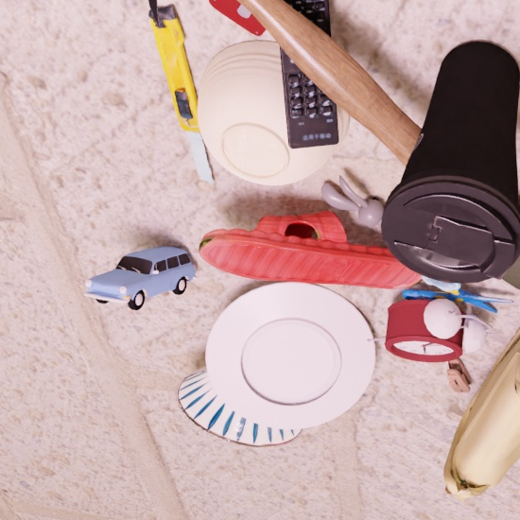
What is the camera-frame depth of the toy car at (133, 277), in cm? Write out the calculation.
Edge pixels: (87, 296), (191, 258)
Physical size parallel to the image plane ~ 12.6 cm
Size in pixels = sqrt((191 - 87)**2 + (296 - 258)**2) = 111 px
Focal length ~ 870 px
Distance from the camera = focal length * physical size / size in pixels = 870 * 12.6 / 111 = 98.8 cm
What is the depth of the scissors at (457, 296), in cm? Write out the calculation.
Edge pixels: (412, 288), (509, 303)
Physical size parallel to the image plane ~ 11.0 cm
Size in pixels = sqrt((509 - 412)**2 + (303 - 288)**2) = 98 px
Distance from the camera = focal length * physical size / size in pixels = 870 * 11.0 / 98 = 97.7 cm
